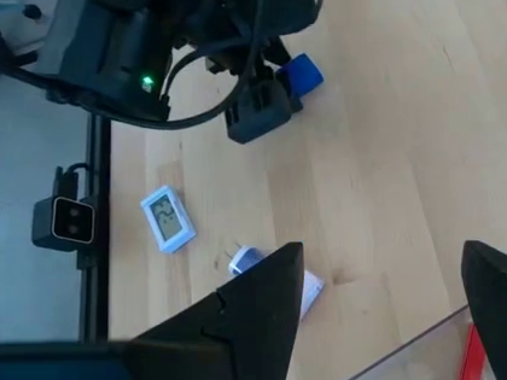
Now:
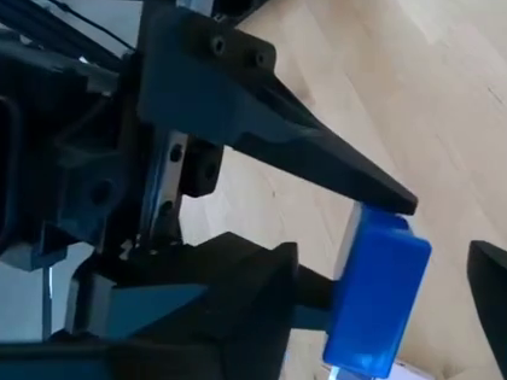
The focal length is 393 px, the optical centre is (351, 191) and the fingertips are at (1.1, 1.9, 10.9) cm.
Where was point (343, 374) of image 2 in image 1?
[242, 261]
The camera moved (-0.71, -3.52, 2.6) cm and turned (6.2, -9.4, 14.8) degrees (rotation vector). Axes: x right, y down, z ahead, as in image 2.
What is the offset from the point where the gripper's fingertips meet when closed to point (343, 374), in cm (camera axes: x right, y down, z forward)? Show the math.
In image 1: (242, 261)
Lens distortion: small
With the camera's turn undone = (242, 261) rotated by (-6.2, 9.4, -14.8) degrees = (333, 321)
Disparity in y = 321 - 374 = -53 px
Pixels from centre = 321 - 191 = 130 px
Depth = (focal length * move down - pixels from centre * move ahead) / disparity = (393 * (-3.52) - 130 * 2.6) / (-53) = (-1383.36 - 338) / (-53) = -1721.36 / (-53) = 32.5 cm
Right of the camera = (x - centre x) * depth / focal length = (343 - 351) * 32.5 / 393 = -0.7 cm
Down from the camera = (y - centre y) * depth / focal length = (374 - 191) * 32.5 / 393 = 15.1 cm
From the fingertips = (right, down, depth) - fingertips = (-0.7, 15.1, 32.5) - (1.1, 1.9, 10.9) = (-1.8, 13.2, 21.6) cm
Between the fingers? no
